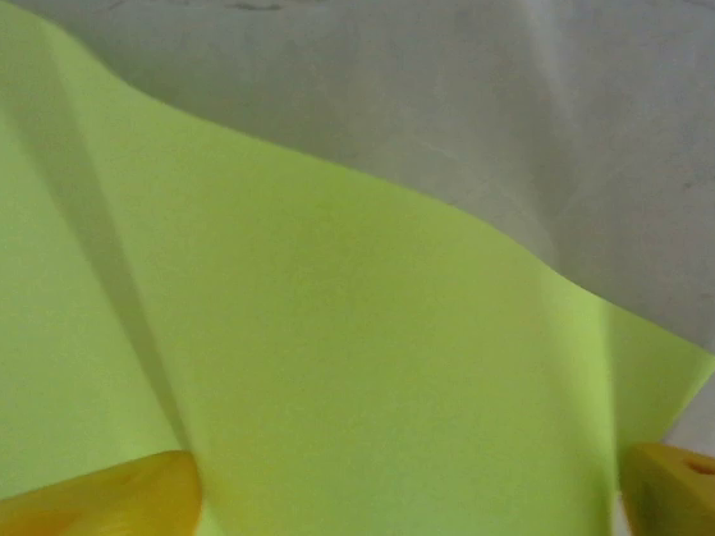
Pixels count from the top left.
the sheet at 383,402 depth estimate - 9 cm.
